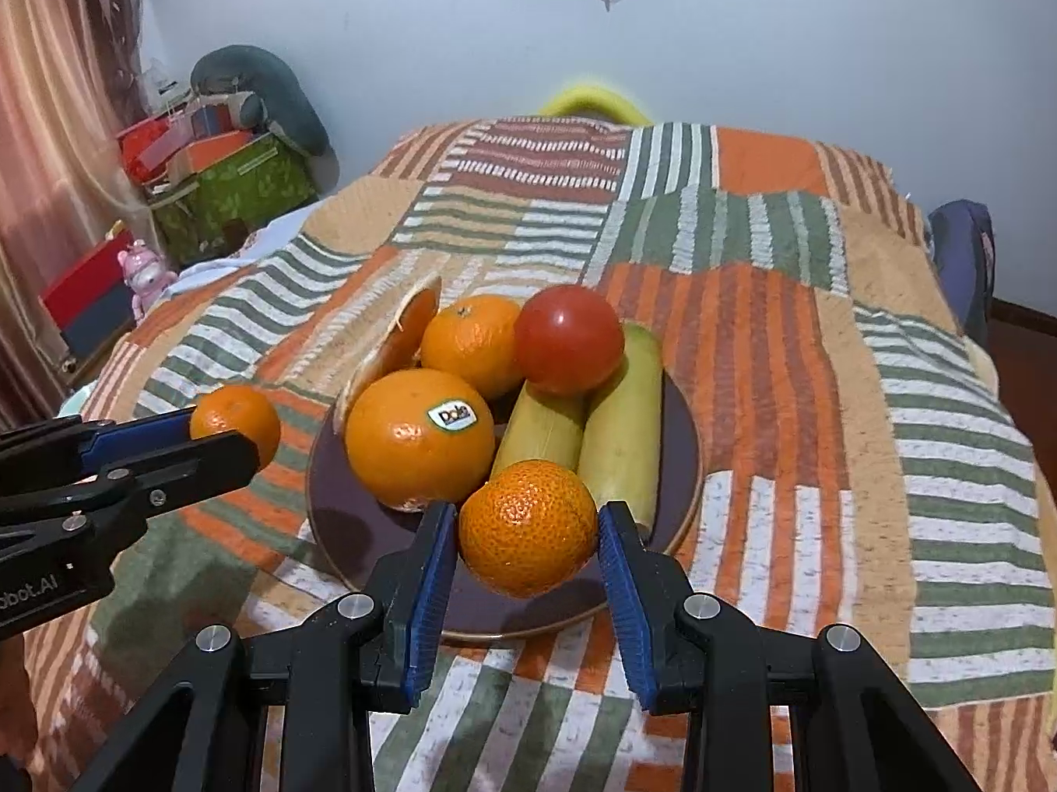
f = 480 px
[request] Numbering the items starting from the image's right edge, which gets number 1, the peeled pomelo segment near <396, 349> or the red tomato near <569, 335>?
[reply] the red tomato
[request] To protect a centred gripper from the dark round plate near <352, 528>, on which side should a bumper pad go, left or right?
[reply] left
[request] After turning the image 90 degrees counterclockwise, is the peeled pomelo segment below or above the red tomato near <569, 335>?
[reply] below
